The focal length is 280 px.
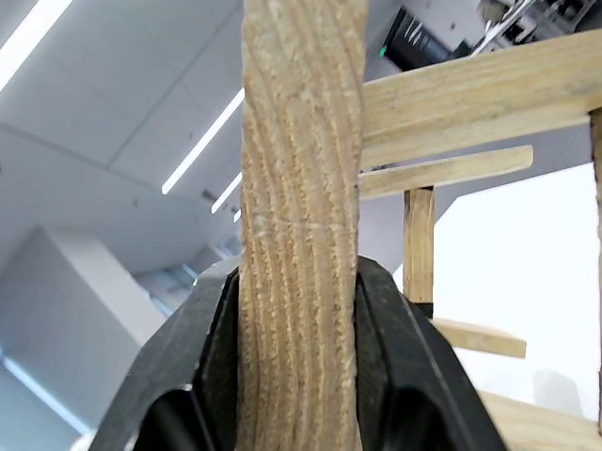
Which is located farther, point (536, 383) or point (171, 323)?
point (536, 383)

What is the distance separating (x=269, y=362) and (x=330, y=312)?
2.0 cm

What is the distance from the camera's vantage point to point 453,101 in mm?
89

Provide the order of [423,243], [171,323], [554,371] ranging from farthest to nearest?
[554,371] > [423,243] > [171,323]

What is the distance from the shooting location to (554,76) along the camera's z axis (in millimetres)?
89

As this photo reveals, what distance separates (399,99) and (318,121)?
0.126 ft

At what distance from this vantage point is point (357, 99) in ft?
0.225

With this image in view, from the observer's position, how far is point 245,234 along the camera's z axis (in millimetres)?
69

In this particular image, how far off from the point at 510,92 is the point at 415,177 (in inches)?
3.21

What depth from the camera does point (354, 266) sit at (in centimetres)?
6.8

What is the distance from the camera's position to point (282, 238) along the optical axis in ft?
0.223

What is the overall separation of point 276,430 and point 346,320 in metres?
0.032

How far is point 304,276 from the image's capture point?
0.068 m

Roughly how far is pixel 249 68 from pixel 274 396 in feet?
0.262

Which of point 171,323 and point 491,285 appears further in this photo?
point 491,285

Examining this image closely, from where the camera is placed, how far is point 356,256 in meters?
0.069

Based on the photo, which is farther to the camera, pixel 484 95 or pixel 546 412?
pixel 546 412

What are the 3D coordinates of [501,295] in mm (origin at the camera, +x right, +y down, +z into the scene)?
(299, 77, 420)

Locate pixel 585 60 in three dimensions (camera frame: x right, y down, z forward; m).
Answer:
(0.090, -0.057, 0.087)

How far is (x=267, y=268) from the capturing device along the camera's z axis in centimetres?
6.8

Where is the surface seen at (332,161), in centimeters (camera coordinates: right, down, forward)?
(0.8, -2.0, 6.8)

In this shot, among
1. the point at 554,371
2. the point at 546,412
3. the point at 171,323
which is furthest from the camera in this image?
the point at 554,371

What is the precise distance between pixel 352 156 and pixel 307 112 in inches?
0.60
